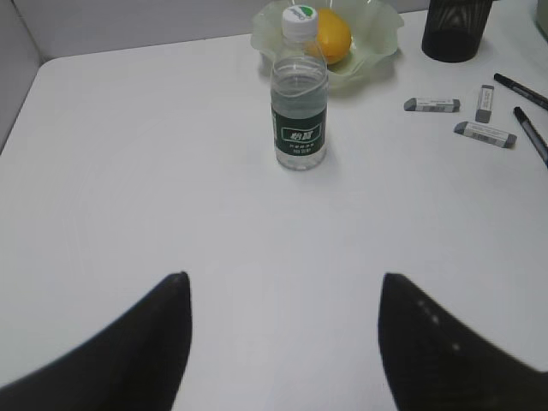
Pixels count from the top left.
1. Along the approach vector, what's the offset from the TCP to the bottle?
approximately 31.4 cm
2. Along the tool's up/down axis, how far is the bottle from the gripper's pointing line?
4.0 cm up
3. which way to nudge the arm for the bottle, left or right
right
